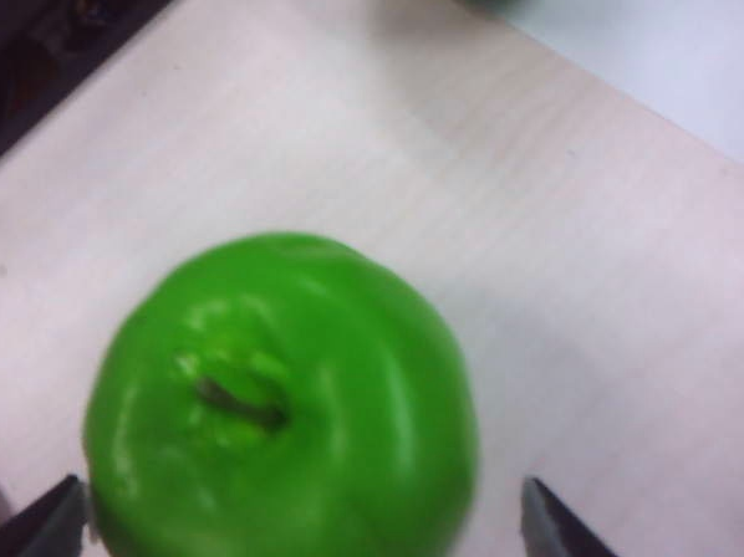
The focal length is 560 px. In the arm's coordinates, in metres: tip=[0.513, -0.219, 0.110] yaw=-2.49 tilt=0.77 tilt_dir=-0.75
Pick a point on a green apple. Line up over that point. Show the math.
Green apple: at (281, 395)
Spot straight below the gripper: (301, 486)
Gap right in the picture ≈ -0.004 m
Gap up in the picture ≈ 0.014 m
Picture right, in the arm's axes = (cos(yaw), sin(yaw)) = (cos(-2.49), sin(-2.49)) = (-0.795, -0.606)
Picture up, in the arm's axes = (-sin(yaw), cos(yaw)) = (0.606, -0.795)
Move = gap right × picture right + gap up × picture up = -0.004 × (-0.795, -0.606) + 0.014 × (0.606, -0.795) = (0.012, -0.009) m
New position = tip + move = (0.513, -0.219) + (0.012, -0.009) = (0.525, -0.228) m
Distance to move = √(0.012² + (-0.009)²) = 0.015 m
Lined up already (within 0.02 m)? 0.015 < 0.02, so yes
